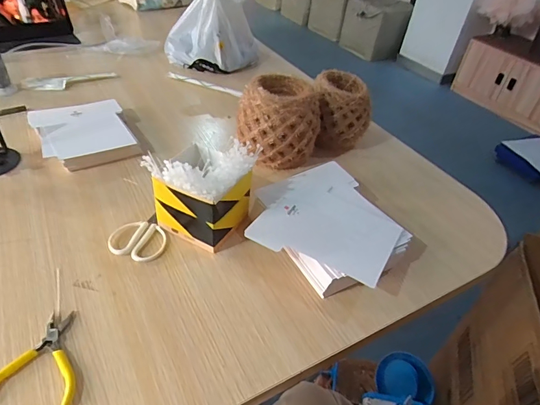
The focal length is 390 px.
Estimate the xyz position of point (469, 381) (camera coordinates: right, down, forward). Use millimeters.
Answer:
(453, 407, 880)

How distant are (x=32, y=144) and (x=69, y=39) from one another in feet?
1.970

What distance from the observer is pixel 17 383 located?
39.6 cm

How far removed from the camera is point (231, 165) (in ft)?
1.676

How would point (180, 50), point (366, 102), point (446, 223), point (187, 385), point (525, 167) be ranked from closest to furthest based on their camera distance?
point (187, 385) → point (446, 223) → point (366, 102) → point (180, 50) → point (525, 167)

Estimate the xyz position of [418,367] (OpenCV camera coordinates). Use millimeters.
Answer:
(380, 422, 994)

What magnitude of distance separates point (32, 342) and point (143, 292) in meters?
0.129

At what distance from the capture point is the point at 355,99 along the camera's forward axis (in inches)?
28.97

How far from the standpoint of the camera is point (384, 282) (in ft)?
1.792

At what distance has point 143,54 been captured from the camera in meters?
1.093

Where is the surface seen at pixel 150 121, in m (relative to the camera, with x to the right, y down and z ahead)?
(-0.258, -0.176, 0.836)

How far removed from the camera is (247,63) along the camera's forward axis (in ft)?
3.622

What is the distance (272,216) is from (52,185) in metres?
0.375

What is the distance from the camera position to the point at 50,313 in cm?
46.1

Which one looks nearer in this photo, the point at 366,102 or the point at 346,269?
the point at 346,269

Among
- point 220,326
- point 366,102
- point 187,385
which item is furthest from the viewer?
point 366,102

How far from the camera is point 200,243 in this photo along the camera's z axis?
56.2 cm

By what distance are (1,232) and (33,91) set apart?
0.474 meters

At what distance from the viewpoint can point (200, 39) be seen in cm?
100.0

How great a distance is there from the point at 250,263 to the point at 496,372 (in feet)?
1.959

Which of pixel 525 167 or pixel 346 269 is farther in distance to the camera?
pixel 525 167

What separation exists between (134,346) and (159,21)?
4.361 feet

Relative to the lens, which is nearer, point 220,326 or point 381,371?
point 220,326
